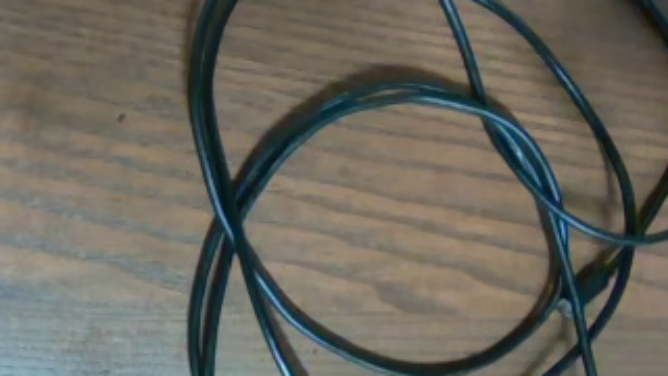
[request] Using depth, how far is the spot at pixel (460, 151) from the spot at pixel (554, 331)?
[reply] around 9.4 centimetres
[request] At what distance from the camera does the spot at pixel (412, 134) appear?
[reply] around 30.0 centimetres
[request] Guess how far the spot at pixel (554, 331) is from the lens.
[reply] around 32.5 centimetres
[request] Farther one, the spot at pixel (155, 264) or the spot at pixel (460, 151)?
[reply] the spot at pixel (460, 151)
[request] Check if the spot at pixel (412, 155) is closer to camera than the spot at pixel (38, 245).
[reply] no
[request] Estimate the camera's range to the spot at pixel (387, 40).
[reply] around 29.7 centimetres
